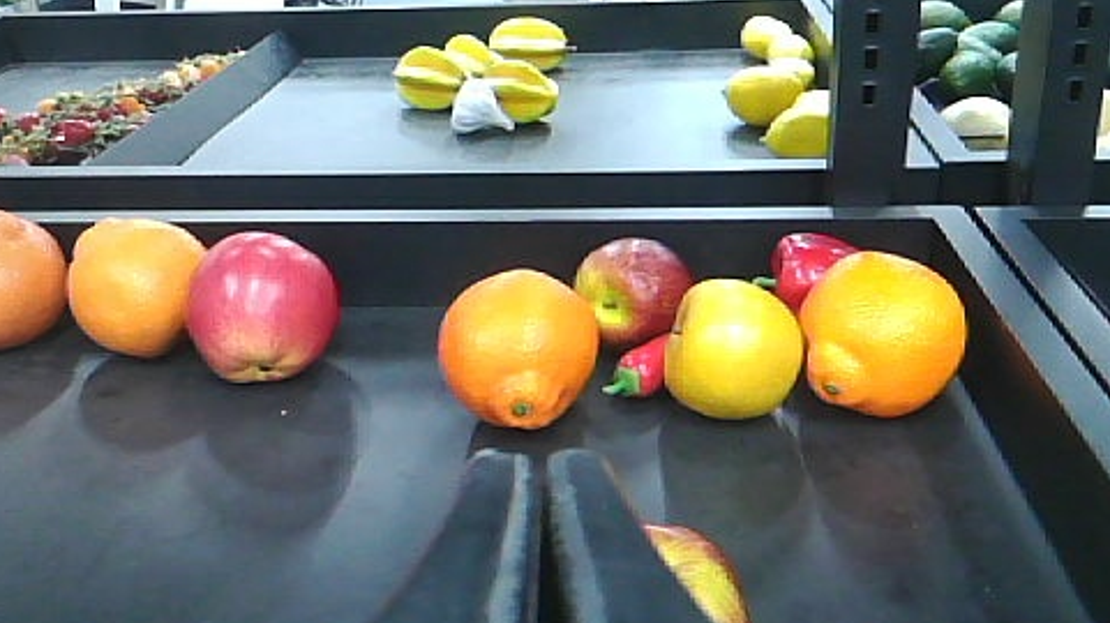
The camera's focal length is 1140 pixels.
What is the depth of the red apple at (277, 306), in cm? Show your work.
Actual size ≈ 9.3 cm
Edge pixels: (188, 306), (338, 306)
Size in the image = 338 - 188 = 150 px
Depth = focal length * actual size / size in the image = 1140 * 9.3 / 150 = 70.7 cm
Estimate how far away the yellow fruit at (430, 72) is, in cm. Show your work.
Actual size ≈ 7.1 cm
Edge pixels: (413, 104), (442, 51)
Size in the image = sqrt((442 - 413)^2 + (104 - 51)^2) = 60 px
Depth = focal length * actual size / size in the image = 1140 * 7.1 / 60 = 134.9 cm
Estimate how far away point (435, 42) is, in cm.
159.9
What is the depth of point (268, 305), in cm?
71.5
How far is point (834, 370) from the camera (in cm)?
65.4
